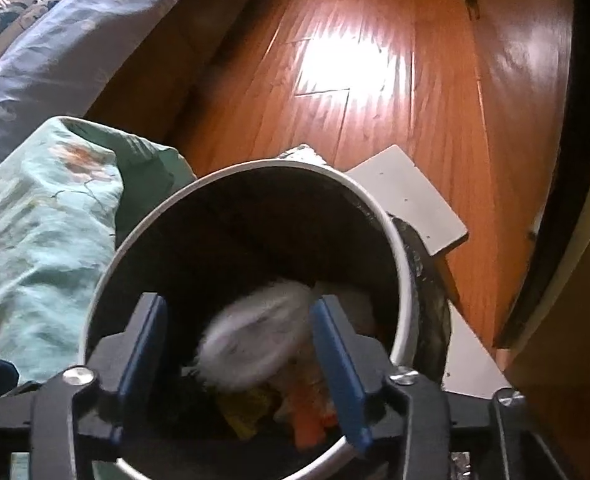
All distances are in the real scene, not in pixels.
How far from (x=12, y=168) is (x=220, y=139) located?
0.722 metres

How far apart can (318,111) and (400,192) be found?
20.66 inches

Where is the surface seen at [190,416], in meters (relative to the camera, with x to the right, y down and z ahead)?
(-0.072, 0.132, 0.255)

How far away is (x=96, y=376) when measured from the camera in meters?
0.074

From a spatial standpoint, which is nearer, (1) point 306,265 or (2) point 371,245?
(2) point 371,245

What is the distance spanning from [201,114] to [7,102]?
2.053 ft

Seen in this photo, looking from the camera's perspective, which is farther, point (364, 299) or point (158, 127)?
point (158, 127)

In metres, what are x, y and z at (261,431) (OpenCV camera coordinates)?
(-0.021, 0.151, 0.277)

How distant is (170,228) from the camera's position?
26.2 centimetres

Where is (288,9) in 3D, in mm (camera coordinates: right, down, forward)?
(3, -890, 1313)

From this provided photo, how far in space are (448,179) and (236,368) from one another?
23.04 inches

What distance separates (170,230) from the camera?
0.862ft

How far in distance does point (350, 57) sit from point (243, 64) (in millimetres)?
395

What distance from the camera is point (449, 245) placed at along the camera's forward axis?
42.6 cm

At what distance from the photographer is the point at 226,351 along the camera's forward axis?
262 millimetres

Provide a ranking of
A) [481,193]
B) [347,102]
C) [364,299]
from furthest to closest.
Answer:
[347,102] → [481,193] → [364,299]

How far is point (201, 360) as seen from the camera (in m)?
0.265

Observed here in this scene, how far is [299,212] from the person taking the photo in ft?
0.824

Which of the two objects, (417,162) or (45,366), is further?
(417,162)

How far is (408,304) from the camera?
0.506ft

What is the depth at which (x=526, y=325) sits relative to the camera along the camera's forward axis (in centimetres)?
29.8

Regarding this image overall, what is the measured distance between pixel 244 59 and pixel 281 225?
113.5 cm

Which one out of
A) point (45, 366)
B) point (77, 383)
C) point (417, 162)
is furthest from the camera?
point (417, 162)
